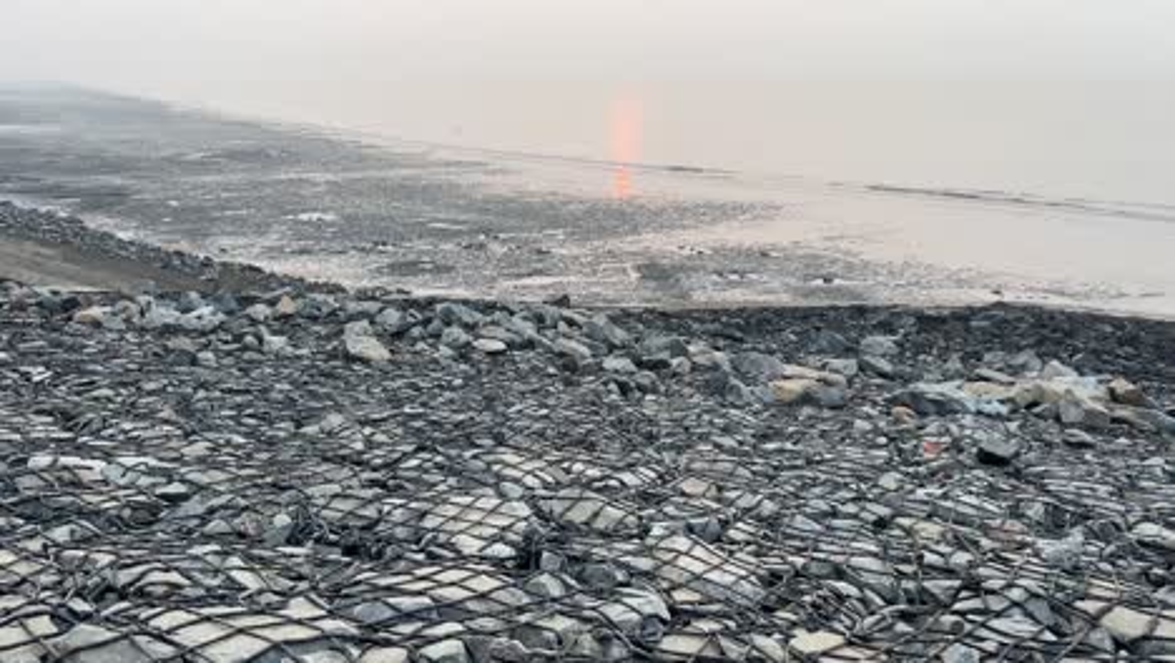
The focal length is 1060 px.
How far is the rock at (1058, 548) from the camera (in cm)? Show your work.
Endpoints: (1037, 547), (1085, 547)
True span ≈ 31.6 cm
Span in pixels = 1085 − 1037 = 48 px
Distance from the camera = focal length × true span ÷ span in pixels = 1060 × 31.6 ÷ 48 = 697.8 cm
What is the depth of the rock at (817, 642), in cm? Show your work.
Endpoints: (788, 643), (847, 642)
True span ≈ 30.8 cm
Span in pixels = √((847 − 788)² + (643 − 642)²) = 59 px
Distance from the camera = focal length × true span ÷ span in pixels = 1060 × 30.8 ÷ 59 = 553.4 cm
